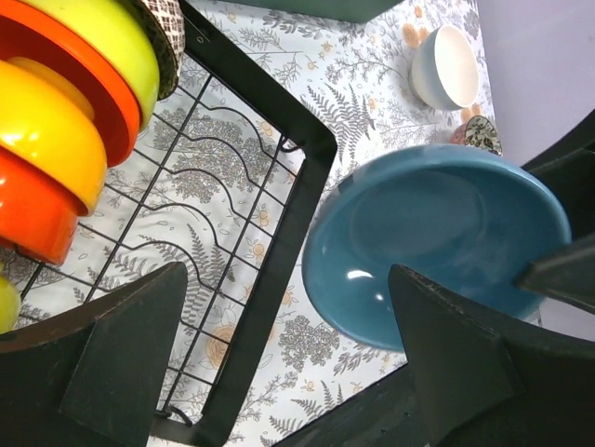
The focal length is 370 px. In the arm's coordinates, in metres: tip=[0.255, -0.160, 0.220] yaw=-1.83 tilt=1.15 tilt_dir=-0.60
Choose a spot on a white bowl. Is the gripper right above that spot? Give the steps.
White bowl: at (437, 70)
Spot straight below the gripper: (144, 277)
Error right in the image ≈ 0.334 m
Error up in the image ≈ 0.279 m
Image right, in the arm's axes = (cos(yaw), sin(yaw)) = (cos(-1.83), sin(-1.83)) = (-0.256, -0.967)
Image up, in the arm's axes = (-sin(yaw), cos(yaw)) = (0.967, -0.256)
Move = error right × image right + error up × image up = 0.334 × (-0.256, -0.967) + 0.279 × (0.967, -0.256) = (0.184, -0.394) m
New position = tip + move = (0.255, -0.160) + (0.184, -0.394) = (0.439, -0.554) m
Distance to move = √(0.184² + (-0.394)²) = 0.435 m
Lined up (within 0.02 m)? 0.435 ≥ 0.02, so no
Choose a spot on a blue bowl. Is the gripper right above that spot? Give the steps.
Blue bowl: at (451, 211)
Spot straight below the gripper: (144, 277)
Error right in the image ≈ 0.082 m
Error up in the image ≈ 0.031 m
Image right, in the arm's axes = (cos(yaw), sin(yaw)) = (cos(-1.83), sin(-1.83)) = (-0.256, -0.967)
Image up, in the arm's axes = (-sin(yaw), cos(yaw)) = (0.967, -0.256)
Move = error right × image right + error up × image up = 0.082 × (-0.256, -0.967) + 0.031 × (0.967, -0.256) = (0.009, -0.087) m
New position = tip + move = (0.255, -0.160) + (0.009, -0.087) = (0.264, -0.247) m
Distance to move = √(0.009² + (-0.087)²) = 0.087 m
Lined up (within 0.02 m)? 0.087 ≥ 0.02, so no
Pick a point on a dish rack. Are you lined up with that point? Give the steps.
Dish rack: at (304, 140)
Spot straight below the gripper: (144, 277)
Error right in the image ≈ 0.139 m
Error up in the image ≈ 0.143 m
Image right, in the arm's axes = (cos(yaw), sin(yaw)) = (cos(-1.83), sin(-1.83)) = (-0.256, -0.967)
Image up, in the arm's axes = (-sin(yaw), cos(yaw)) = (0.967, -0.256)
Move = error right × image right + error up × image up = 0.139 × (-0.256, -0.967) + 0.143 × (0.967, -0.256) = (0.103, -0.171) m
New position = tip + move = (0.255, -0.160) + (0.103, -0.171) = (0.358, -0.331) m
Distance to move = √(0.103² + (-0.171)²) = 0.200 m
Lined up (within 0.02 m)? 0.200 ≥ 0.02, so no
